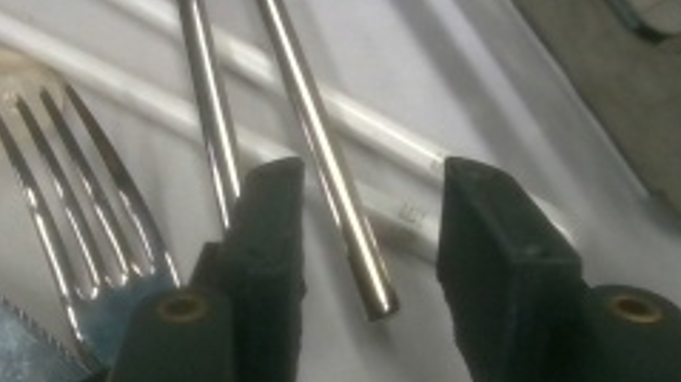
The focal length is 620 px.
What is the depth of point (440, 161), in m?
0.137
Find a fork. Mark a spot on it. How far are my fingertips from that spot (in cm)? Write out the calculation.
Where the fingertips would meet: pixel (367, 202), depth ≈ 11.2 cm
Fork: pixel (129, 272), depth ≈ 13.0 cm
Forward = object depth - fingertip depth = 13.0 - 11.2 = 1.8 cm
Right of the fingertips ≈ -4.8 cm
Down from the fingertips ≈ 1.6 cm
Total distance = √(forward² + right² + down²) = √(1.8² + (-4.8)² + 1.6²) = 5.4 cm
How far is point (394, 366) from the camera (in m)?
0.125
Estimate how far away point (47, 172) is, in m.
0.138
